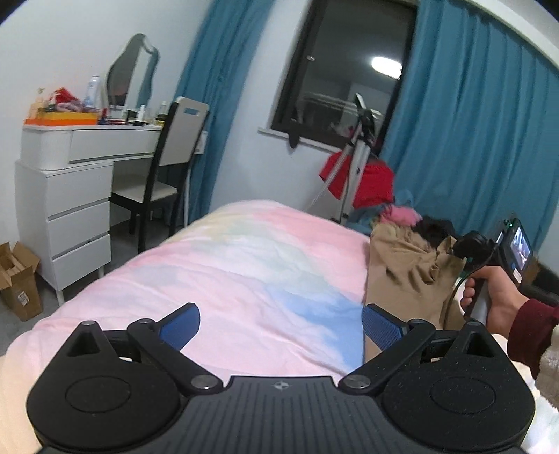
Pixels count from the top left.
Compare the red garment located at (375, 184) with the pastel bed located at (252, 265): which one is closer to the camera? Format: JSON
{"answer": "pastel bed"}
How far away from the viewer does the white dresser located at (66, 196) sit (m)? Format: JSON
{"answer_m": 0.71}
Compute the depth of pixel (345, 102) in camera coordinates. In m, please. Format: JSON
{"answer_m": 1.60}
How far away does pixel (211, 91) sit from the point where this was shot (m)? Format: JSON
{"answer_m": 1.55}
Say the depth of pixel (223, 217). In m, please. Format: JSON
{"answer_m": 0.57}
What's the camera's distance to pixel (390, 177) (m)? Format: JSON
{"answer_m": 1.26}
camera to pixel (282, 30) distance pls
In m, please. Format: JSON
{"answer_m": 1.41}
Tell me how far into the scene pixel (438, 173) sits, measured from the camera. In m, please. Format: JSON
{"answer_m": 1.43}
